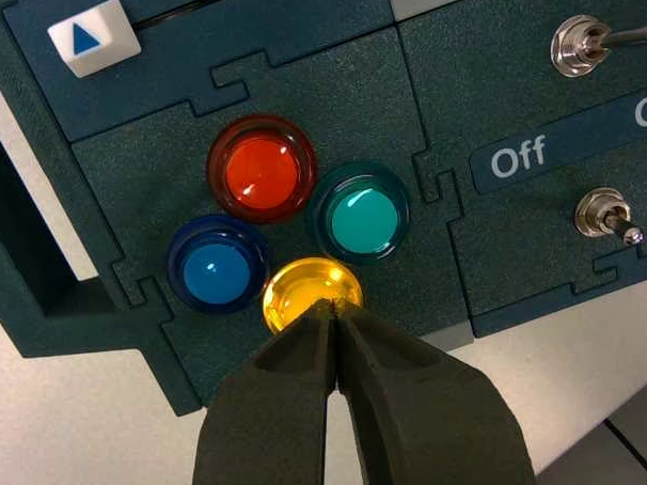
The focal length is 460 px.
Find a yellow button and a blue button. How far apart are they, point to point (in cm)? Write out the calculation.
Yellow button: at (302, 287), depth ≈ 14.9 cm
Blue button: at (217, 269), depth ≈ 14.1 cm
Offset across the image ≈ 2.7 cm
Depth offset = 14.9 - 14.1 = 0.8 cm
Distance = √(offset across the image² + depth offset²) = √(2.7² + 0.8²) = 2.8 cm
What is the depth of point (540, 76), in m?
0.14
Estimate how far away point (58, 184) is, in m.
0.14
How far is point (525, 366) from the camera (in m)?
0.28
